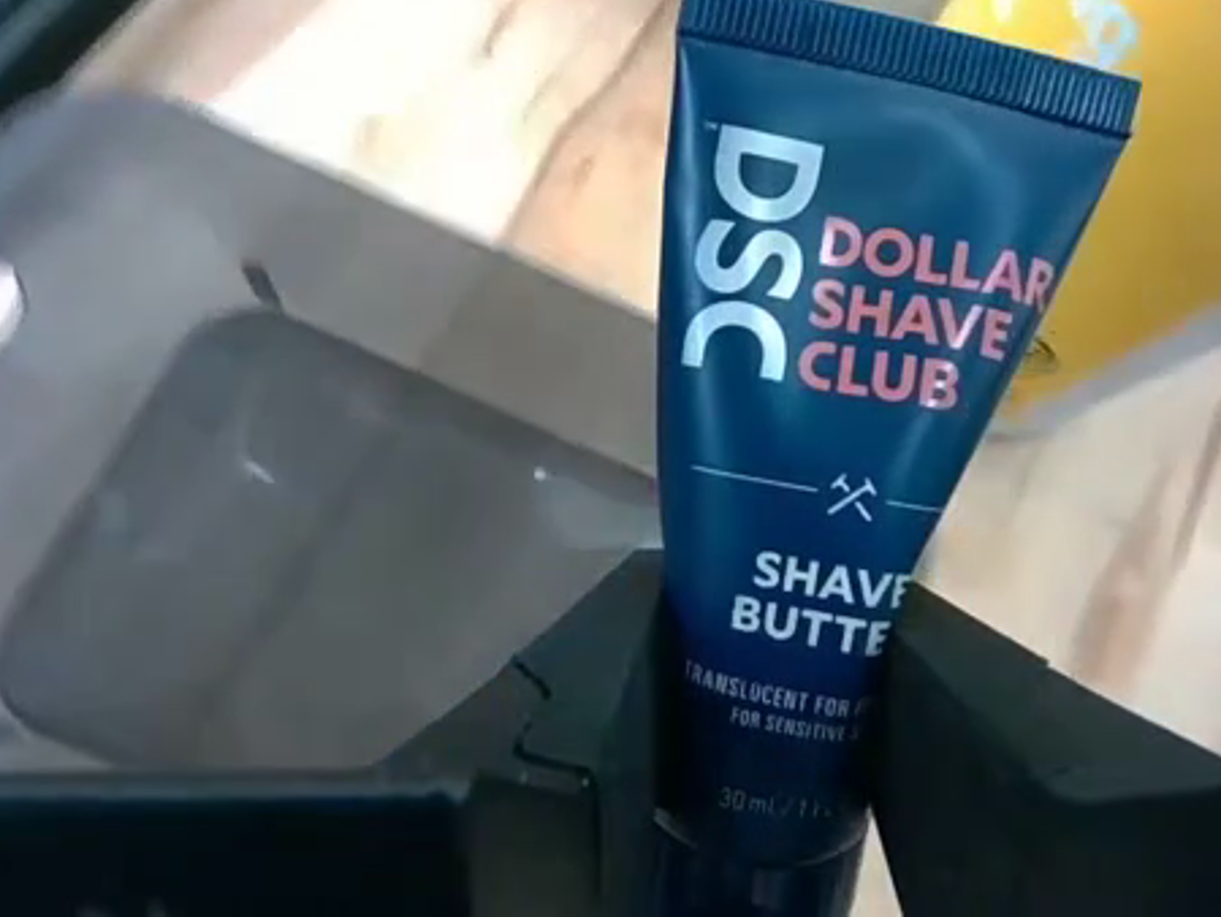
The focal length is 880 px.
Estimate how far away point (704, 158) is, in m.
0.078
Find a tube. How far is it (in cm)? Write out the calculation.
Pixel: (896, 147)
Edge pixels: (708, 856), (916, 22)
Span in the image = √((916 - 708)² + (856 - 22)²) = 860 px
Physical span ≈ 7.9 cm
Depth = focal length × physical span / span in the image = 880 × 7.9 / 860 = 8.1 cm
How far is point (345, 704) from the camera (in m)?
0.223
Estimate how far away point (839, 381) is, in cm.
7.8
